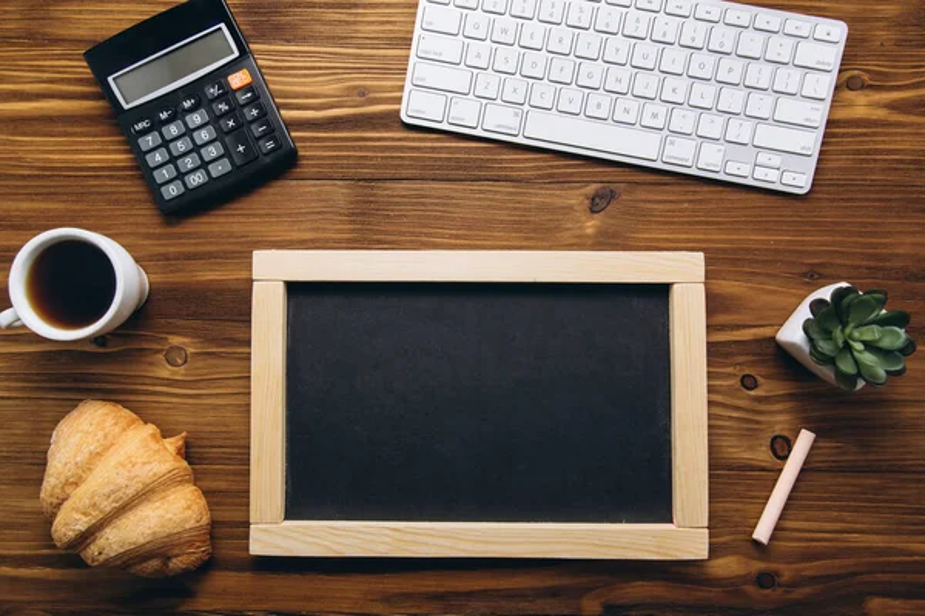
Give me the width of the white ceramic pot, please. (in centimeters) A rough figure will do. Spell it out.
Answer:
Six centimetres.
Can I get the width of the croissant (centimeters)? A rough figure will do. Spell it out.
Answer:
Eleven centimetres.
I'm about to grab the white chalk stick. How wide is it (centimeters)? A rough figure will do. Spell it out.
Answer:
One centimetre.
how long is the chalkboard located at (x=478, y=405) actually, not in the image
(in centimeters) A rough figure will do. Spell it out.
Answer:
Thirty centimetres.
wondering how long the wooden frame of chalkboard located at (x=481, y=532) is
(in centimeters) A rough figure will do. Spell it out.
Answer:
Thirty centimetres.
